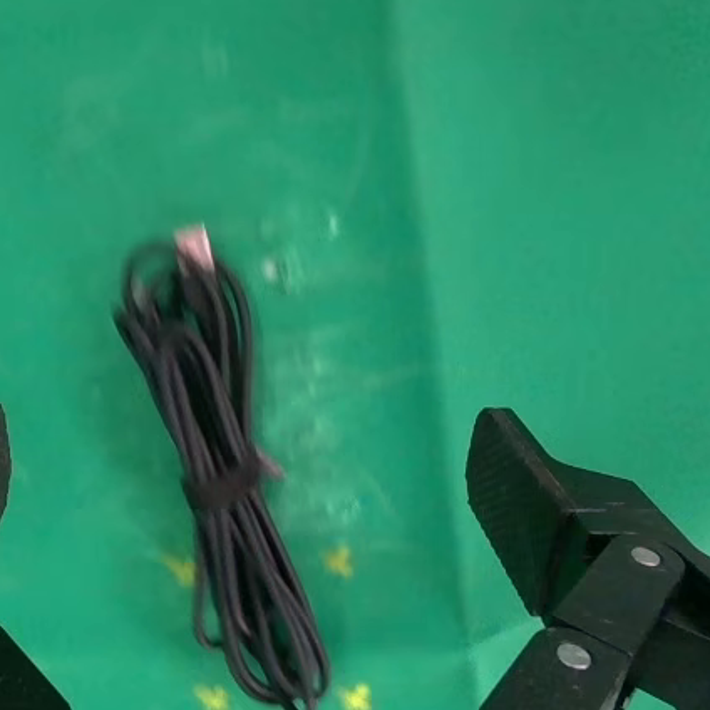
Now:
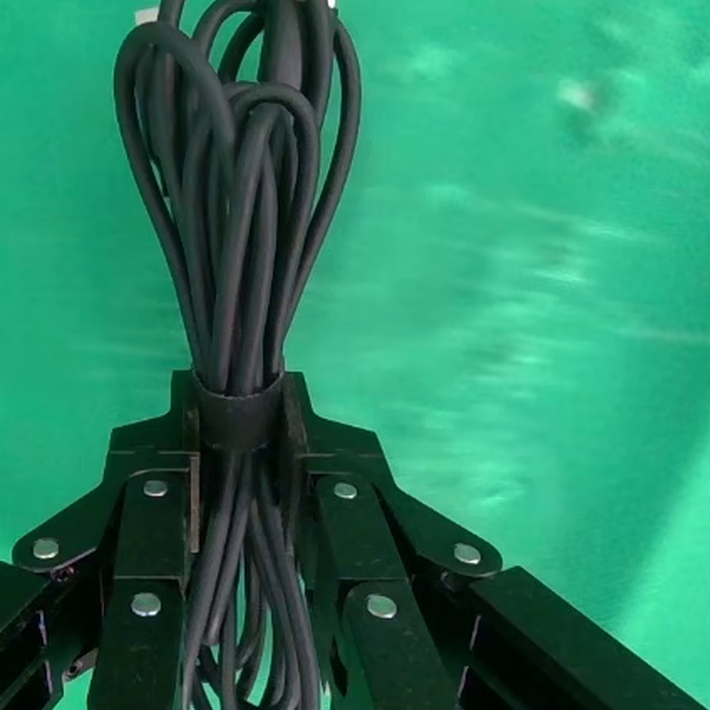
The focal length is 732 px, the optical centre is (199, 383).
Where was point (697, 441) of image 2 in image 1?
[423, 434]
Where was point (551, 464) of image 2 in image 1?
[341, 486]
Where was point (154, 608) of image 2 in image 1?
on the gripper
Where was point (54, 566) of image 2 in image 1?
on the gripper
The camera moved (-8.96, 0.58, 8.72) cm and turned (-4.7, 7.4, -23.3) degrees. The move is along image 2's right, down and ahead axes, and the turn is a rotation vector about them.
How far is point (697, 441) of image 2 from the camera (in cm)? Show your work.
Same point in image 1: (423, 434)
Lens distortion: small
With the camera's turn undone = (423, 434) rotated by (4.7, -7.4, 23.3) degrees = (299, 438)
Shift in x = 299 − 697 = -398 px
Pixels from centre = 299 − 199 = 100 px
Depth = (focal length × move right − pixels from centre × move ahead) / shift = (732 × (-8.96) − 100 × 8.72) / (-398) = (-6558.72 − 872) / (-398) = -7430.72 / (-398) = 18.7 cm
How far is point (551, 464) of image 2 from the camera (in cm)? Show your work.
Same point in image 1: (341, 486)
Lens distortion: small
With the camera's turn undone = (341, 486) rotated by (4.7, -7.4, 23.3) degrees = (207, 454)
Shift in x = 207 − 551 = -344 px
Pixels from centre = 207 − 199 = 8 px
Depth = (focal length × move right − pixels from centre × move ahead) / shift = (732 × (-8.96) − 8 × 8.72) / (-344) = (-6558.72 − 69.76) / (-344) = -6628.48 / (-344) = 19.3 cm
